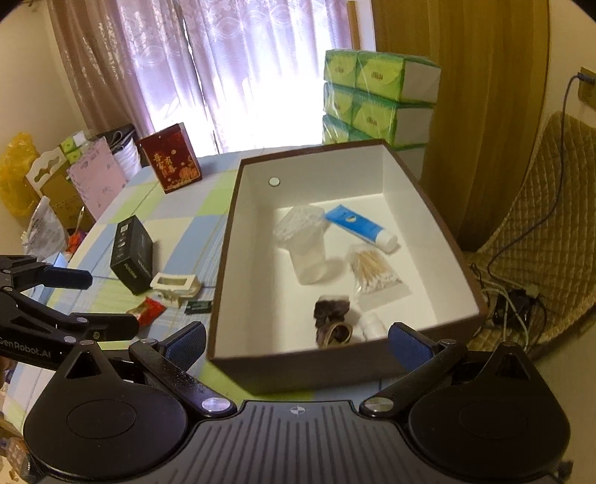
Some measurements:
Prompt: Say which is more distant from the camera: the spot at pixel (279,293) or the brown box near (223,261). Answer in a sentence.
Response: Checking the spot at pixel (279,293) against the brown box near (223,261), the farther from the camera turns out to be the spot at pixel (279,293).

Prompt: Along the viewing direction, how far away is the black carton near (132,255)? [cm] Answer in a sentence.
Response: Measured from the camera, the black carton near (132,255) is 39.4 cm away.

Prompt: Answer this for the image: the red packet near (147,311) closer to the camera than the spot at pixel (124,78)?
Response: yes

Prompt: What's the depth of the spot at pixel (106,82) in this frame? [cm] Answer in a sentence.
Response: Looking through the camera, the spot at pixel (106,82) is about 120.4 cm away.

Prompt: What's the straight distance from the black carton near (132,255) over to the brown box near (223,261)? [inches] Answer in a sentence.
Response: The vector from the black carton near (132,255) to the brown box near (223,261) has a length of 8.4 in.

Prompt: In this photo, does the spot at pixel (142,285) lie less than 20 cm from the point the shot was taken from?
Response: no

